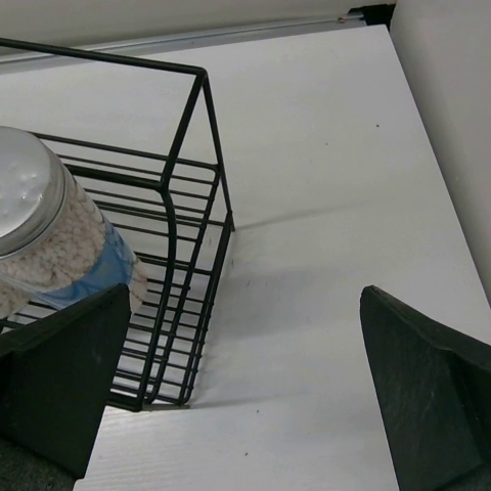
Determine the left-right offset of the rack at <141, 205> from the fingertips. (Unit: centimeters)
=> left: 13.5 cm
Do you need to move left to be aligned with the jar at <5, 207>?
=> yes
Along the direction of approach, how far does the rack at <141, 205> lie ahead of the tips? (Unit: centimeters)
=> 25.8 cm
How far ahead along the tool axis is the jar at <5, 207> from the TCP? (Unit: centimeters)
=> 2.8 cm
